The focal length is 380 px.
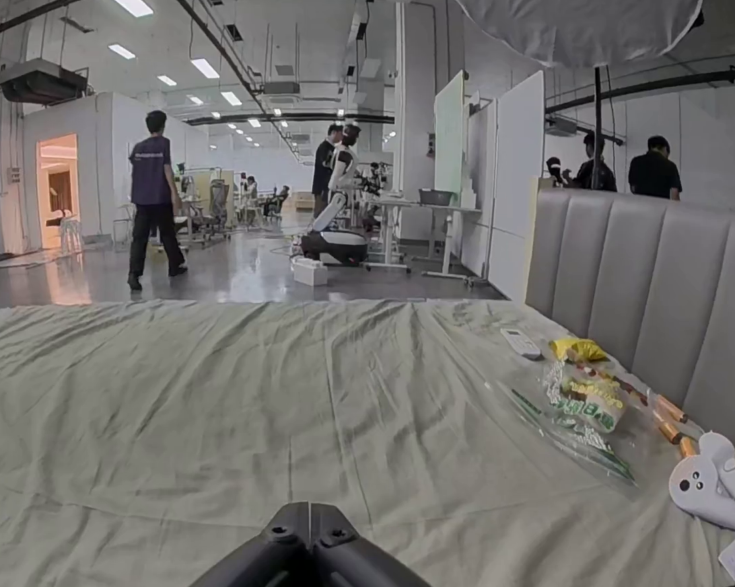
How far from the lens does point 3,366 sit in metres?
0.500

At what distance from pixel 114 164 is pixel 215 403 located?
7.303 metres

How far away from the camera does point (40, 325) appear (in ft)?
2.402

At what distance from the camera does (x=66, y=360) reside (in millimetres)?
567

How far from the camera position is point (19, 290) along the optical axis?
3160mm

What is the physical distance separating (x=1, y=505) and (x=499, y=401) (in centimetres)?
66.9

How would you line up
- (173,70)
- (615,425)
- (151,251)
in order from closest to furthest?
(615,425) < (151,251) < (173,70)

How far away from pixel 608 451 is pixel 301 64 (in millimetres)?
8484

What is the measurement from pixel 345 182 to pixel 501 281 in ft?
6.196

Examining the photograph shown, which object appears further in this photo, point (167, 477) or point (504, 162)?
point (504, 162)

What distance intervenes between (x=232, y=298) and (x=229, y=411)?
8.574 ft

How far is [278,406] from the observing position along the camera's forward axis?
501mm

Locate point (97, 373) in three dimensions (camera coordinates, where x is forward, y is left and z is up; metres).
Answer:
(0.533, 0.460, -0.127)

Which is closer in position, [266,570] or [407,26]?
[266,570]

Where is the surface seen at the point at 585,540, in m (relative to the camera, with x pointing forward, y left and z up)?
(0.288, -0.228, -0.232)

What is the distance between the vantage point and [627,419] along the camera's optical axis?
1.634ft

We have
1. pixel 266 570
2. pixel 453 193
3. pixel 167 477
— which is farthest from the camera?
pixel 453 193

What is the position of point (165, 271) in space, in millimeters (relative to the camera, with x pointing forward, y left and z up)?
(3867, 2238, 291)

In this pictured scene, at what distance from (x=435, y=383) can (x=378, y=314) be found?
0.356m

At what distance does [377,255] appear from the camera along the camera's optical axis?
4.518 meters

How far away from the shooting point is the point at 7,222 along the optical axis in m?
4.880

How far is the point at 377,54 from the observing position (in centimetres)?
653.9

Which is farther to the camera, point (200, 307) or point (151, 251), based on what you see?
point (151, 251)
